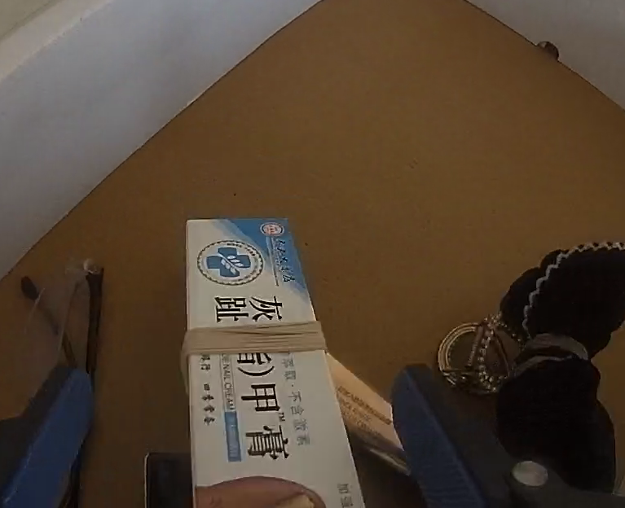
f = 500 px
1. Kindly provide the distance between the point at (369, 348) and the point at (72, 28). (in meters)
About 0.169 meters.
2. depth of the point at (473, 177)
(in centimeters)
Somewhere near 26.1 centimeters.
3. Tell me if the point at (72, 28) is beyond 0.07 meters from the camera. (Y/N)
Y
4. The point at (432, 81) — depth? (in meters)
0.288 meters or so.
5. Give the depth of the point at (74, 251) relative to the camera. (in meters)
I'd say 0.201 meters.
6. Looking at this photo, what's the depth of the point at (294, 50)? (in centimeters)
Roughly 27.9 centimeters.
